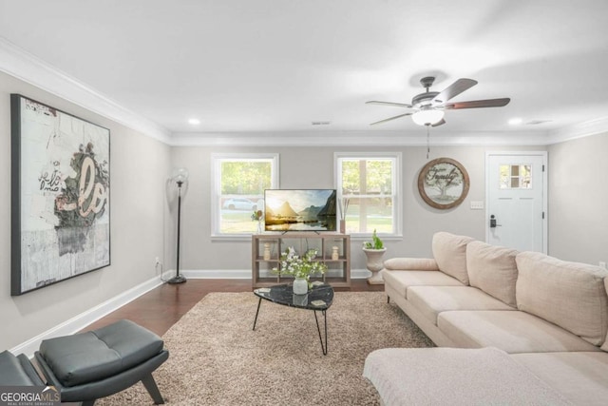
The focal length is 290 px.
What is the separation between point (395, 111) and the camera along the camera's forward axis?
378 centimetres

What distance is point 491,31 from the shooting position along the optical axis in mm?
1962

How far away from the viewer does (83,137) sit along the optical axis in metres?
2.90

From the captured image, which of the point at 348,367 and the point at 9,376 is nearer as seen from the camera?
the point at 9,376

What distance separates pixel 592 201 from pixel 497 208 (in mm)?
1173

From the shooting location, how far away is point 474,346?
1.81 m

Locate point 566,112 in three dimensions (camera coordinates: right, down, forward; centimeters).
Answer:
(345, -119, 384)

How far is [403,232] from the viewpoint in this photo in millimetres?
4984

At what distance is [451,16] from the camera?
180 centimetres

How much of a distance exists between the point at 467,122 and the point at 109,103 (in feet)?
15.3

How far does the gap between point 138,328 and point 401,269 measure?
2.74m

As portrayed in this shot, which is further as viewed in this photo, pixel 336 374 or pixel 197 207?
pixel 197 207

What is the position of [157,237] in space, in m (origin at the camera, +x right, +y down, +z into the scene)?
(-2.25, 0.52, 4.48)

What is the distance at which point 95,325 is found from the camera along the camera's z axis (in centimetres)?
305

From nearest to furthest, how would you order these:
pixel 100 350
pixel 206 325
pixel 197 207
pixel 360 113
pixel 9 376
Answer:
pixel 9 376, pixel 100 350, pixel 206 325, pixel 360 113, pixel 197 207

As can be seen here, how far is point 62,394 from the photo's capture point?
145cm

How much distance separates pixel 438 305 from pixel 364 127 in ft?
9.90

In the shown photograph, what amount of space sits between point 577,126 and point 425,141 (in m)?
2.16

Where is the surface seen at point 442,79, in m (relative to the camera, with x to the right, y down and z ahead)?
(1.28, -1.14, 2.71)

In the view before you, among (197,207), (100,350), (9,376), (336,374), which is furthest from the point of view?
(197,207)

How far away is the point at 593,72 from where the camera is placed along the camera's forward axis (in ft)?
8.61

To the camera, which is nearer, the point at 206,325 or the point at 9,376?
the point at 9,376

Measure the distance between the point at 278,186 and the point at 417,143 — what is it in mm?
2454
